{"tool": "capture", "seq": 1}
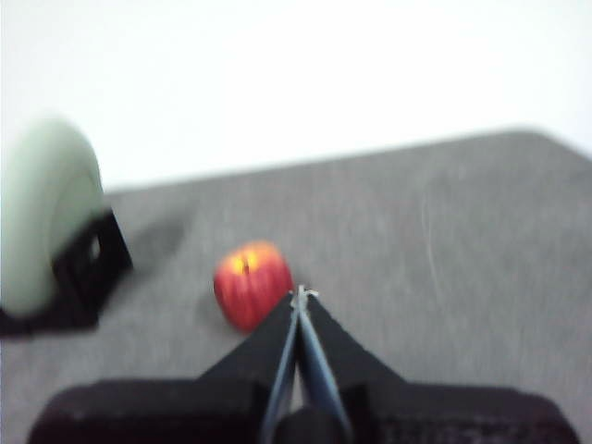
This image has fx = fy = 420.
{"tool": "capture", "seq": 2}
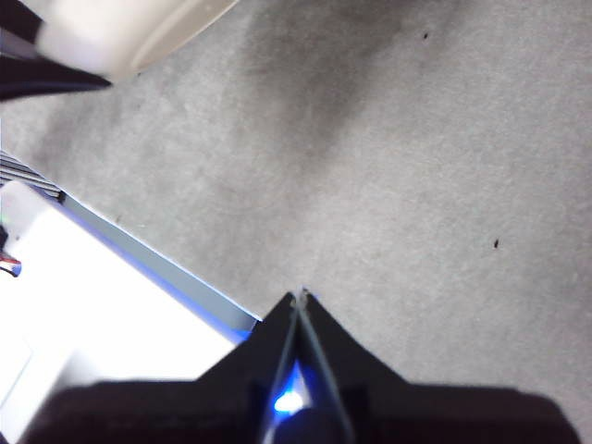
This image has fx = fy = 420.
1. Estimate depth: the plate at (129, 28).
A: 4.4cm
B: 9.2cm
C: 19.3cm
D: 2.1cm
C
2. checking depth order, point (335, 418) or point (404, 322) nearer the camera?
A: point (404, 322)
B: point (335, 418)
B
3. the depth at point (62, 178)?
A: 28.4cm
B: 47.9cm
B
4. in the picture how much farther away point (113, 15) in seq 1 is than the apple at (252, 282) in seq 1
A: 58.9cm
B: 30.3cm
B
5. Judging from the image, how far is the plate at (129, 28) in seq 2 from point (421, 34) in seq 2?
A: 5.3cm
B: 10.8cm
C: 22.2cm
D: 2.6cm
C
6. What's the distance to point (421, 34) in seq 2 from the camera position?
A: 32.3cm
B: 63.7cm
A
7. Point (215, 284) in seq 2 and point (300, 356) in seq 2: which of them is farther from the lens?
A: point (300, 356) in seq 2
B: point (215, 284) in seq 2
B
